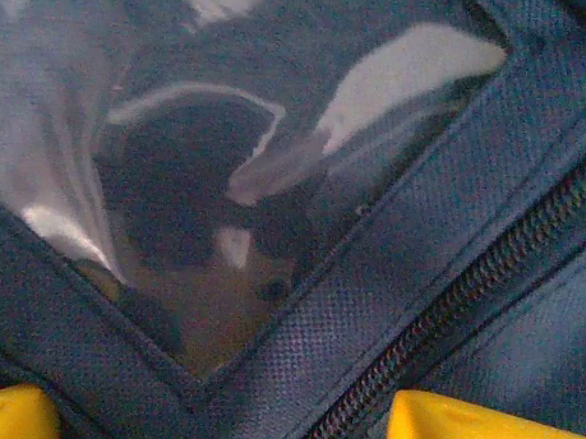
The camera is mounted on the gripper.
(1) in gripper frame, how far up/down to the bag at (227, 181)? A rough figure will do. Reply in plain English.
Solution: Shift 40 mm up.
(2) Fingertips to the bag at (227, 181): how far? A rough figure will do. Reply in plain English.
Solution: The fingertips are 43 mm from the bag.
